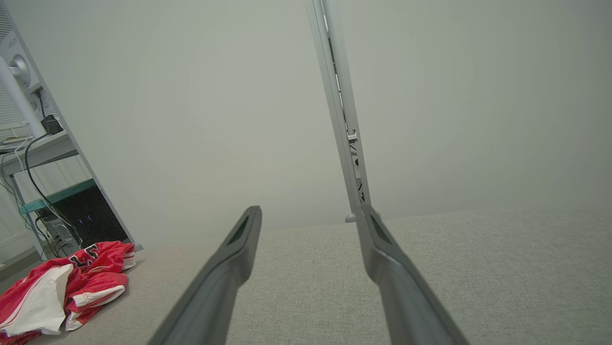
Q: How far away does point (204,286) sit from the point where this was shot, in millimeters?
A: Looks like 68 millimeters.
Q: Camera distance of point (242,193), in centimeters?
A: The depth is 81.6 centimeters.
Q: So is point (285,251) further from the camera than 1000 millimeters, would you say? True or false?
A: False.
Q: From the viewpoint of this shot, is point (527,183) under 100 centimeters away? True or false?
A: True.
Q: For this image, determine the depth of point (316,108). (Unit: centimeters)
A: Somewhere near 65.9 centimeters.
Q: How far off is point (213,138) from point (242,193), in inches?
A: 7.9 inches or so.
